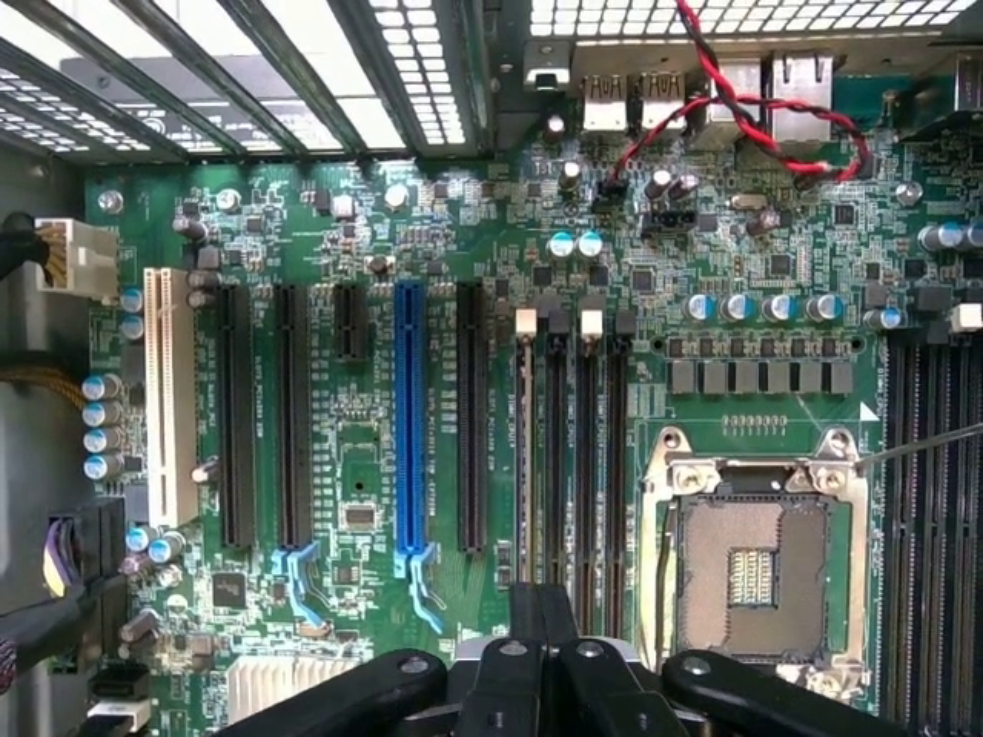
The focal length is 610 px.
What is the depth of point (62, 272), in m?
0.183
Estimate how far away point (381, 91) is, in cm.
15.3
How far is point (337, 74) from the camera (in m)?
0.146
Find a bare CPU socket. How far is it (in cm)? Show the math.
Pixel: (754, 570)
Edge pixels: (678, 576), (823, 579)
Span in pixels = sqrt((823 - 678)**2 + (579 - 576)**2) = 145 px
Physical span ~ 4.9 cm
Depth = focal length * physical span / span in pixels = 610 * 4.9 / 145 = 20.6 cm
